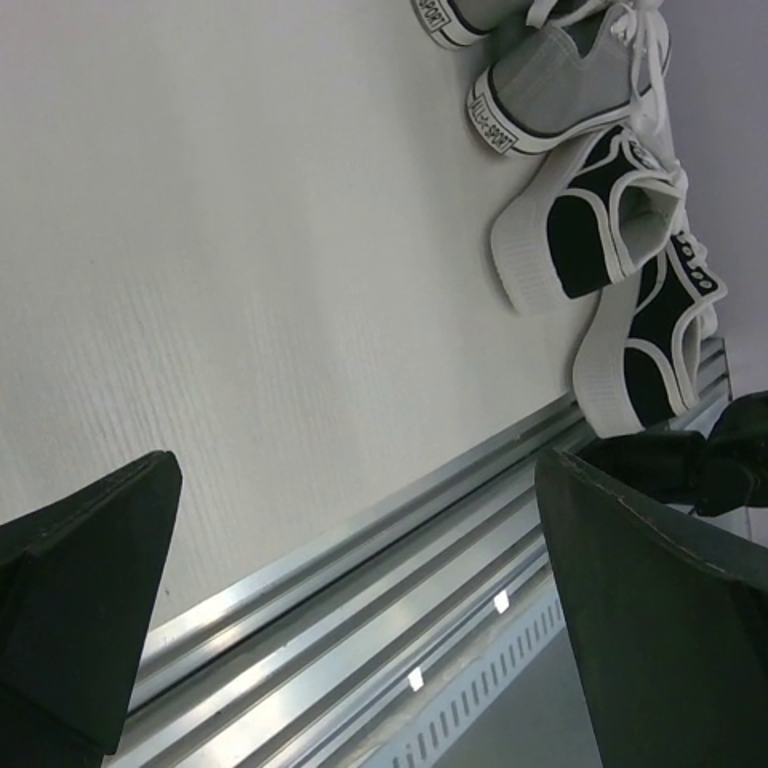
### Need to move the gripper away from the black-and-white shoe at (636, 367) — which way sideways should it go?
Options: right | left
left

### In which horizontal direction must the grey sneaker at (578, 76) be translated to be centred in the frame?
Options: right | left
left

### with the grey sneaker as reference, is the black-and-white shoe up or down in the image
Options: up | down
down

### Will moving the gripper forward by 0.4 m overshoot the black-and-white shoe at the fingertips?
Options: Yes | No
Yes

